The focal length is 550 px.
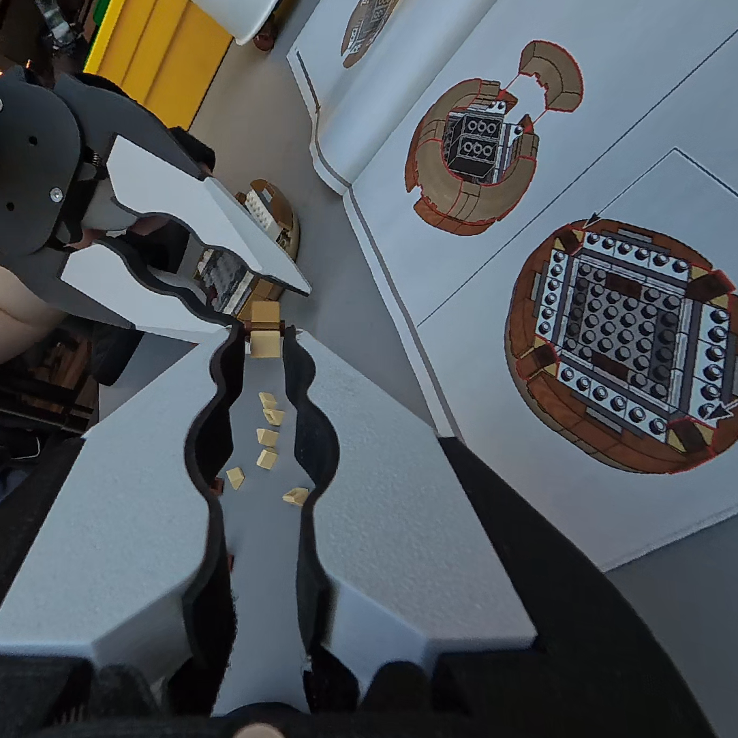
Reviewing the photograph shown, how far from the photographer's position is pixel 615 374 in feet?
0.480

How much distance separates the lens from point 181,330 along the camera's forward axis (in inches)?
9.26

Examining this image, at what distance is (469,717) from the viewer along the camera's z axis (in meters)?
0.060

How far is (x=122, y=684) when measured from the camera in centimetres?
5.4

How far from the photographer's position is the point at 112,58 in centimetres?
47.4

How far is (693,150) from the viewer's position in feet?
0.497

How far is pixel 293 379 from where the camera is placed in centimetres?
12.1

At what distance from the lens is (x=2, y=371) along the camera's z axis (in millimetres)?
2576

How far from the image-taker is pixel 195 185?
0.218 meters
